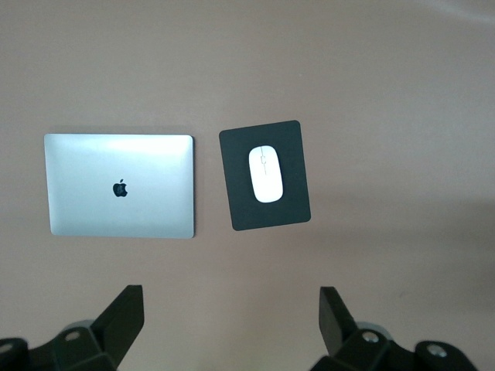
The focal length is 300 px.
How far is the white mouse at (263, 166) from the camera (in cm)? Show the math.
Real span ≈ 11.4 cm
Edge pixels: (260, 146), (270, 202)
Span in the image = √((270 − 260)² + (202 − 146)²) = 57 px
Distance from the camera = focal length × real span / span in the image = 300 × 11.4 / 57 = 60.0 cm
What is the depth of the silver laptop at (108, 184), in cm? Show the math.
Real span ≈ 30.5 cm
Edge pixels: (47, 184), (193, 186)
Span in the image = √((193 − 47)² + (186 − 184)²) = 146 px
Distance from the camera = focal length × real span / span in the image = 300 × 30.5 / 146 = 62.7 cm
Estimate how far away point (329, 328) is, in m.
0.13
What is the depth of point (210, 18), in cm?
57.9
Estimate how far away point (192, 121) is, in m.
0.60
